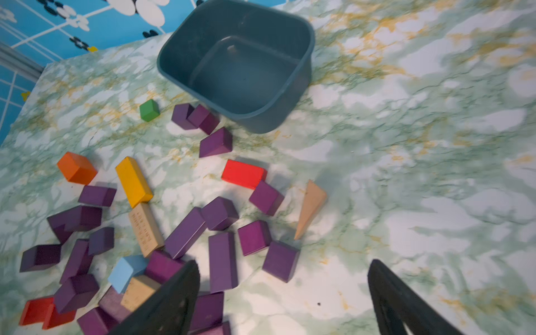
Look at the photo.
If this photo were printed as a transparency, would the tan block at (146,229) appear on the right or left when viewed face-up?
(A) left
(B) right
(A)
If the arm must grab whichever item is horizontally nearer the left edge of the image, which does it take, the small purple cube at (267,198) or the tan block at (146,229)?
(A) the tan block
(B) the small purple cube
(A)
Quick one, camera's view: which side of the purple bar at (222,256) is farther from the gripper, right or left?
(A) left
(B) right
(A)
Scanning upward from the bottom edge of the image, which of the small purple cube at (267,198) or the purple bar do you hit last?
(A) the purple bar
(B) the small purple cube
(B)
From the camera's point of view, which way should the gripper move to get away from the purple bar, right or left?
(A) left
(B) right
(B)
